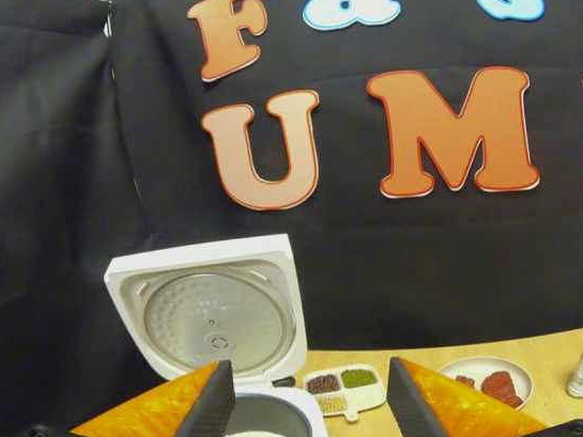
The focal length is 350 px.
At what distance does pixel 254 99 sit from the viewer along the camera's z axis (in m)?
0.821

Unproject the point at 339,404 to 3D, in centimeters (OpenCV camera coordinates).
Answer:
(9.3, 41.6, 57.7)

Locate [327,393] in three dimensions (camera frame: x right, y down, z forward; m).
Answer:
(0.073, 0.412, 0.620)

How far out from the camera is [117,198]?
36.76 inches

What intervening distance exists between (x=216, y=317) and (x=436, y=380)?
1.204 feet

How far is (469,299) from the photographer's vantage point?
691mm

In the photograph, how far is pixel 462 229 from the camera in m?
0.673

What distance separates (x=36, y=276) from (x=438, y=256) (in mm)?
939

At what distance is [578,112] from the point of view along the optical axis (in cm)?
51.7

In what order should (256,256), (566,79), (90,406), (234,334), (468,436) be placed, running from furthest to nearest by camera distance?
(90,406) → (566,79) → (234,334) → (256,256) → (468,436)

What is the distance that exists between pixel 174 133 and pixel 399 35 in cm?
68.2

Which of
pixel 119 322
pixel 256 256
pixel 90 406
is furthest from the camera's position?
pixel 119 322

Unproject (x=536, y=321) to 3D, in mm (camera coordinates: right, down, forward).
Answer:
(585, 275, 629)

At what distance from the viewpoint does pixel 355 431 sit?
1.590 feet

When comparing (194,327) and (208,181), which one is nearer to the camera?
(194,327)

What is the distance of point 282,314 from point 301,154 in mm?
494

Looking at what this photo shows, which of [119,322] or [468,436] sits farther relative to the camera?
[119,322]

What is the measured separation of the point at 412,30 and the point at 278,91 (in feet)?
1.197

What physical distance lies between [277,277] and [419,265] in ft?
1.451

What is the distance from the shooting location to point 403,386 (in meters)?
0.117

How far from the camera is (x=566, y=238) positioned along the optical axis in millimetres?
575

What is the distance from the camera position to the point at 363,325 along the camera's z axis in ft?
2.640
